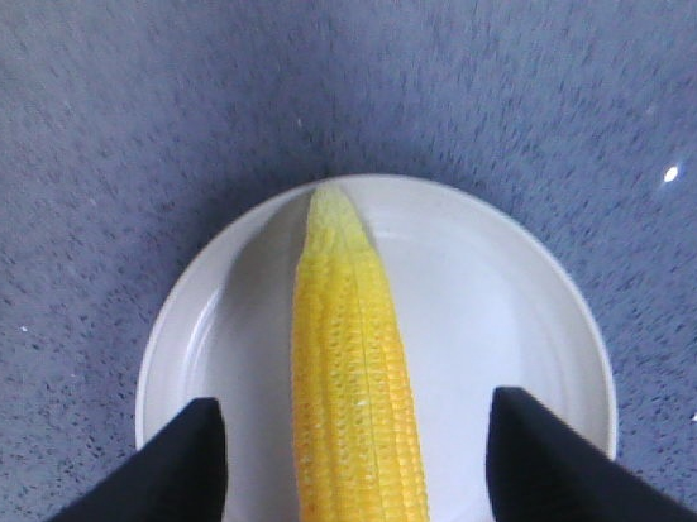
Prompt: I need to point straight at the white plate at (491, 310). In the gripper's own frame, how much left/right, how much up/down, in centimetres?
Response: 6.4 centimetres right and 4.5 centimetres down

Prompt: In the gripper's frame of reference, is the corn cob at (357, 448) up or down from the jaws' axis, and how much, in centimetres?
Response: 7.1 centimetres down

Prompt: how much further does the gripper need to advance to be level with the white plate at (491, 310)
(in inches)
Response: about 6.1 inches

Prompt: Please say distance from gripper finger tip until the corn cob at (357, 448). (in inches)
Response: about 4.5 inches

